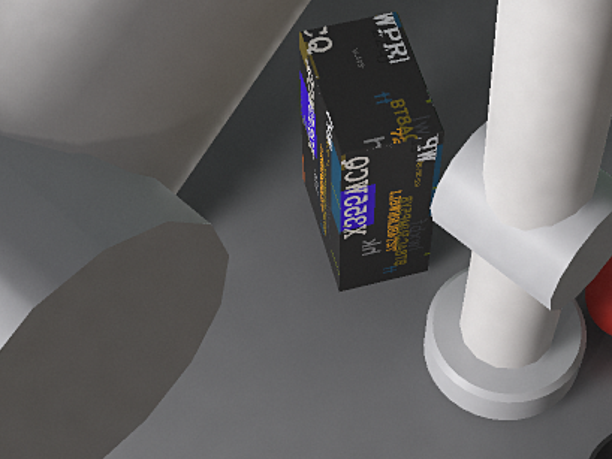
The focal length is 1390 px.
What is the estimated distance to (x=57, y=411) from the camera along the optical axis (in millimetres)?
297

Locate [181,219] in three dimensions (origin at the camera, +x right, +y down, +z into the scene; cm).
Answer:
(-2.6, -0.2, 28.9)

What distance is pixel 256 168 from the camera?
100.8 cm

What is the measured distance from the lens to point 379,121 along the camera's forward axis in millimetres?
826

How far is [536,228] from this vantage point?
28.97 inches

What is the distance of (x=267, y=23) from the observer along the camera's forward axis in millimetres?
310

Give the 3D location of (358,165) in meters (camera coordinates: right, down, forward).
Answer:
(0.031, -0.038, 0.827)

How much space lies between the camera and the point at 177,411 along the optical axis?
907 millimetres

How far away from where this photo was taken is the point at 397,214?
886 mm

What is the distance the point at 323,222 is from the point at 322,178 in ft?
0.158

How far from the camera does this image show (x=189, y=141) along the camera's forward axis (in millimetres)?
308

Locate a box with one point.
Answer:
(368, 148)
